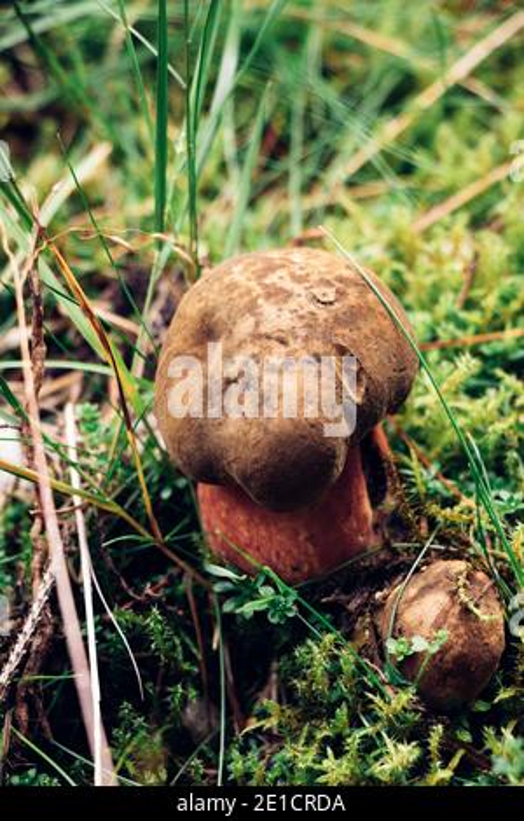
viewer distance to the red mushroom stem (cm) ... 30
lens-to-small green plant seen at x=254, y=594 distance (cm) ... 31
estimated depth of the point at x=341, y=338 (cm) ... 29
